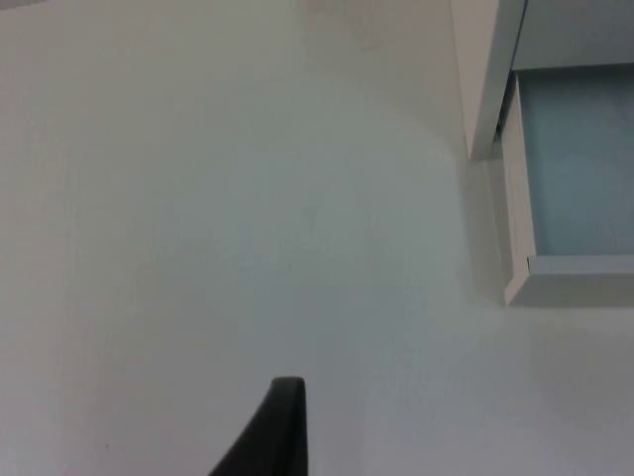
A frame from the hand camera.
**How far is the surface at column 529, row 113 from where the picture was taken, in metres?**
0.459 metres.

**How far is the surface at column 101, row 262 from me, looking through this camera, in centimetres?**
It's roughly 48.5 centimetres from the lens.

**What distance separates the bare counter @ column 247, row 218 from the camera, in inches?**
Somewhere near 19.2 inches.

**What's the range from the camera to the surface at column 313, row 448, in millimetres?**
I'd estimate 401 millimetres.

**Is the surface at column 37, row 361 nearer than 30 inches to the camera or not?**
yes

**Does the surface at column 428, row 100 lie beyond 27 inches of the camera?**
no

